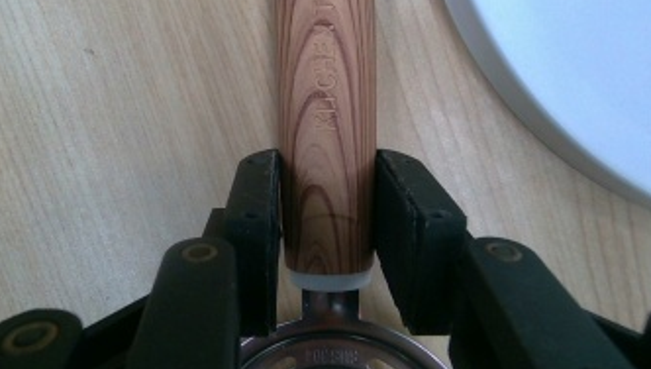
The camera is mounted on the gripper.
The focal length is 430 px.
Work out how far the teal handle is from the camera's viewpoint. No teal handle visible.
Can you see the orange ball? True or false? False.
